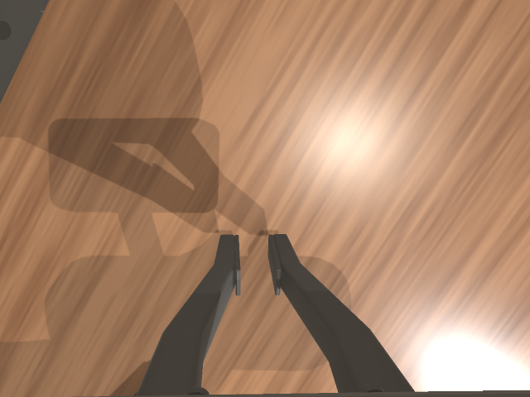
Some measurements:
[INFO] point (153, 293) horizontal offset from tool tip: left: 4.9 cm
[INFO] fingers to point (502, 130) forward along the approach axis: 1.7 cm
[INFO] vertical error from the gripper's centerline to point (453, 49), wrist view: up: 8.3 cm
[INFO] L/R offset from the gripper to point (453, 49): right: 8.9 cm
[INFO] Cam-frame fingertip up/down to face point (502, 130): up
[INFO] viewer distance to point (153, 293): 18.1 cm
[INFO] point (502, 130) L-R distance from jaws: right: 11.2 cm
